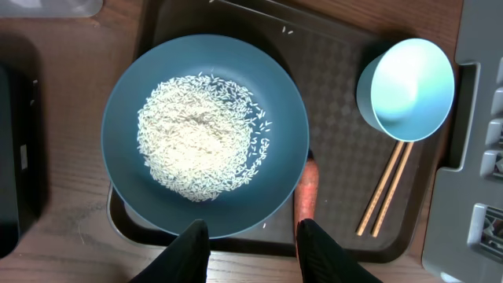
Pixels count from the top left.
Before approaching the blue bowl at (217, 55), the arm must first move thirty-eight millimetres left and thirty-six millimetres up.
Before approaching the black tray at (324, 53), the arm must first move eighty-eight millimetres right and thirty-one millimetres up.
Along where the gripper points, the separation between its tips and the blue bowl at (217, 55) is two hundred nine millimetres.
